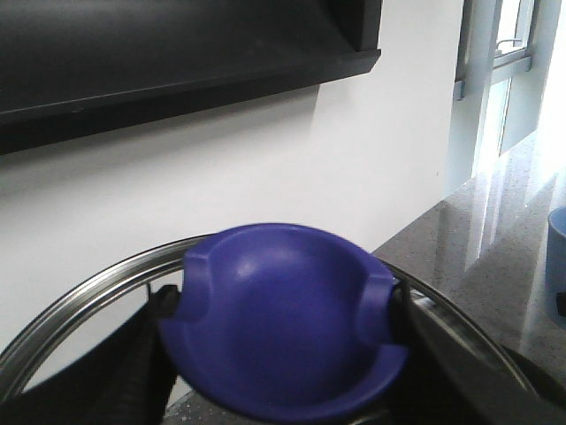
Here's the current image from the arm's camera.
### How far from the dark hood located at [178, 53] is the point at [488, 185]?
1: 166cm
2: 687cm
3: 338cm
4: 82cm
4

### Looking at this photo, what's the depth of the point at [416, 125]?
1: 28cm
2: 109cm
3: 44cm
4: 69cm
4

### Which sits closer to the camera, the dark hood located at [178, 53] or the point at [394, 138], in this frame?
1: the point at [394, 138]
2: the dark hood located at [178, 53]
2

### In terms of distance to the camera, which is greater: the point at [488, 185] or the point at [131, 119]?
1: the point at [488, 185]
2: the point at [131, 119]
1

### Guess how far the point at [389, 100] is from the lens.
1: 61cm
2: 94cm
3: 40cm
1

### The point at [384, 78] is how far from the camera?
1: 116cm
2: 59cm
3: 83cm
2

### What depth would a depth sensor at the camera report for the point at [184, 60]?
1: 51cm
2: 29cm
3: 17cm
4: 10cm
2

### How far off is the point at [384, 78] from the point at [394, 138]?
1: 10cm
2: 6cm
1

